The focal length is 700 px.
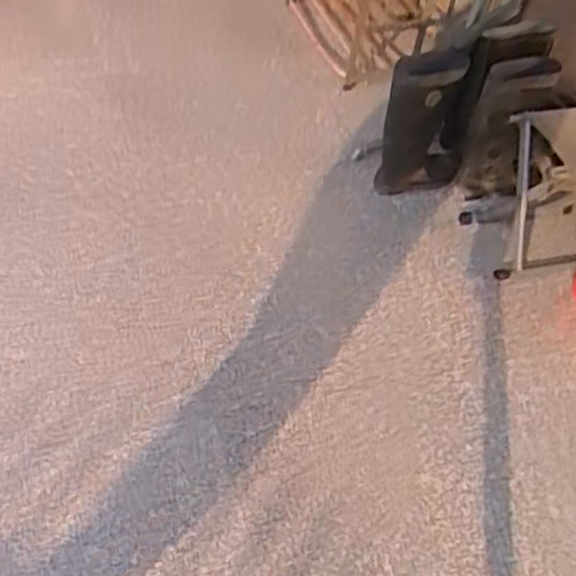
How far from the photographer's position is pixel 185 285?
60.77 inches

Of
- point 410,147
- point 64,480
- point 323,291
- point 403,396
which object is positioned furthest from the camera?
point 410,147

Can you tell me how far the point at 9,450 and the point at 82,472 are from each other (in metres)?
0.14

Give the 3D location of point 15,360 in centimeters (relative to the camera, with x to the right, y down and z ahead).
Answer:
(-54.3, 14.3, 132.7)

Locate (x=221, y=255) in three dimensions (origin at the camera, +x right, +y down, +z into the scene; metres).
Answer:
(-0.158, -0.074, 1.630)

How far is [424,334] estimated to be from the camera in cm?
153.8

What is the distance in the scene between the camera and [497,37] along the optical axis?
1.81 m

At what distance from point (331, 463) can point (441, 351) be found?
387 millimetres

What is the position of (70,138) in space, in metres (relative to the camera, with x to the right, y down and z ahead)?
(-0.589, -0.400, 1.870)

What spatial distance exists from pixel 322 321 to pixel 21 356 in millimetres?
636

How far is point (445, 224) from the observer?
1.81 metres

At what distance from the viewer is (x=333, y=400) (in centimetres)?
138.1

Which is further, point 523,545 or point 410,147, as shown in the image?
point 410,147

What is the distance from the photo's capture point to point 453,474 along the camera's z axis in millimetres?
1294

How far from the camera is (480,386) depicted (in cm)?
146.3

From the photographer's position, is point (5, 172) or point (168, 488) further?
point (5, 172)

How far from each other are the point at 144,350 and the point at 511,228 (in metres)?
0.96

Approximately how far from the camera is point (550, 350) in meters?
1.57

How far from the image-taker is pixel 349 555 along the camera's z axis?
1.15 meters

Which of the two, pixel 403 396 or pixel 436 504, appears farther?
pixel 403 396

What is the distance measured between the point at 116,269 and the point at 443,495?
841 millimetres

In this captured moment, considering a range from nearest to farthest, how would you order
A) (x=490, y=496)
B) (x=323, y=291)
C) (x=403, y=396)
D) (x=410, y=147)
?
(x=490, y=496) < (x=403, y=396) < (x=323, y=291) < (x=410, y=147)

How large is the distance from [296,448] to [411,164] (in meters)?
0.85
